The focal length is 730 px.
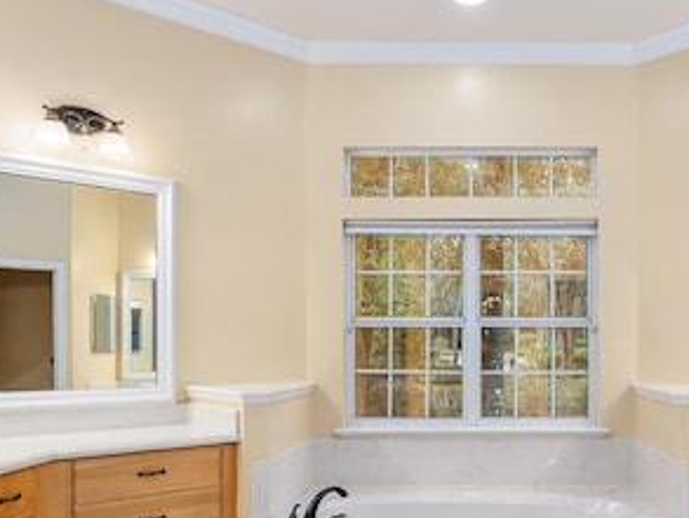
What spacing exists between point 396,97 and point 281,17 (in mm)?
678

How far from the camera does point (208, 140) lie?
12.7 ft

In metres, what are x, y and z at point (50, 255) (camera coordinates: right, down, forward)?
(-1.26, 0.01, 3.52)

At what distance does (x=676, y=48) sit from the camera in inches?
144

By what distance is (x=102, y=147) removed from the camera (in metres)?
3.66

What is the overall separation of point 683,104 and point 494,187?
1055 mm

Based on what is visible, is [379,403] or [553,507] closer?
[553,507]

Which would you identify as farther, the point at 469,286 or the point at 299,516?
the point at 469,286

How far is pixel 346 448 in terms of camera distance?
3.87m

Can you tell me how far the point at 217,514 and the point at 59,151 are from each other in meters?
1.75

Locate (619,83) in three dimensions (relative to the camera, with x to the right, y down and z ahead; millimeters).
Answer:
(1473, -931, 3818)

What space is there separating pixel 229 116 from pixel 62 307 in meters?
1.23

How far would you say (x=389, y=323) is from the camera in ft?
13.1

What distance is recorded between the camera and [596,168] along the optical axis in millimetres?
3816

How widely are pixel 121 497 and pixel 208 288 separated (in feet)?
3.72

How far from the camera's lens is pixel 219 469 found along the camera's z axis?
325 centimetres

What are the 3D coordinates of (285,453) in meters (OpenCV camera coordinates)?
(-0.27, 0.94, 3.53)

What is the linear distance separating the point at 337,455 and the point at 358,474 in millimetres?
152

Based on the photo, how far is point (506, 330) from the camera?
3922 mm

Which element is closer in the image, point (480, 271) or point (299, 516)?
point (299, 516)

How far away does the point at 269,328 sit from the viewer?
3.88m
